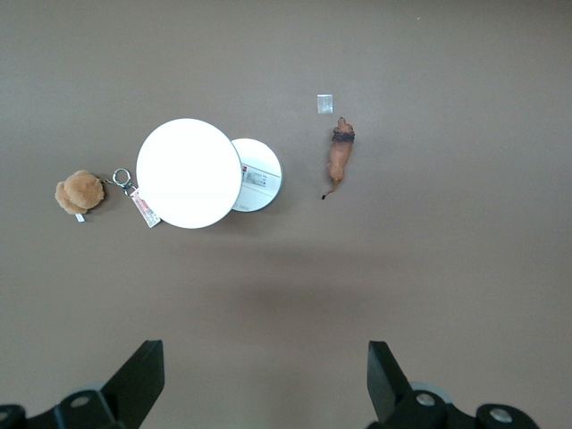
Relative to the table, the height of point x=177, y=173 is 22.3 cm.
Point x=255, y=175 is 2.4 cm above the table.
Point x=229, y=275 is 0.0 cm above the table.
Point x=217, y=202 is 22.3 cm above the table.
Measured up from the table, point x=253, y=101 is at 0.0 cm.
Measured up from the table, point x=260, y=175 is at 2.4 cm.
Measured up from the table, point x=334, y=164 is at 4.3 cm.
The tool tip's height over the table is 43.3 cm.
